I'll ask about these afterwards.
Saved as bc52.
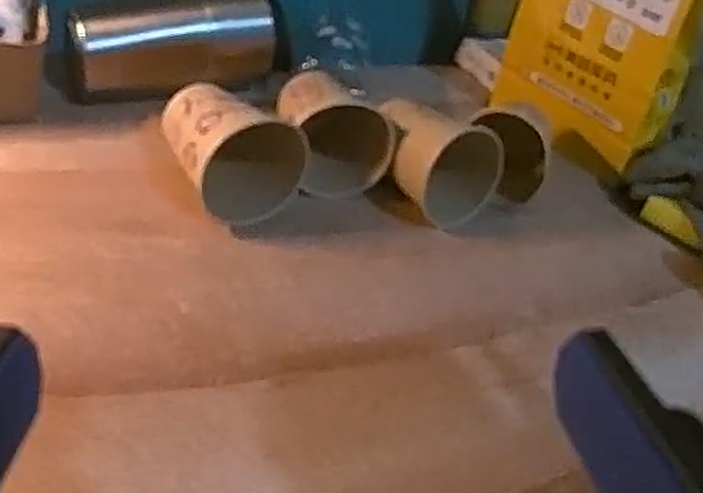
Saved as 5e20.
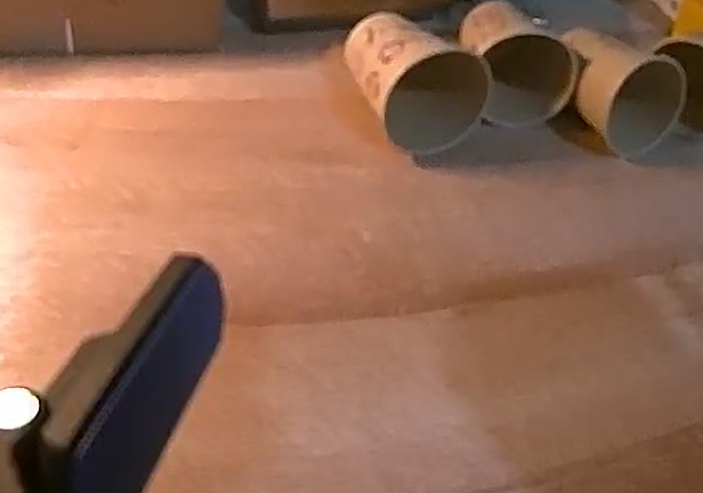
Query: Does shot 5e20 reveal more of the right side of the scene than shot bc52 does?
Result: No
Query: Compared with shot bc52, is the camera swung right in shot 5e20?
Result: No
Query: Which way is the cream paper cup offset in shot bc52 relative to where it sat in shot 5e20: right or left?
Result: Left
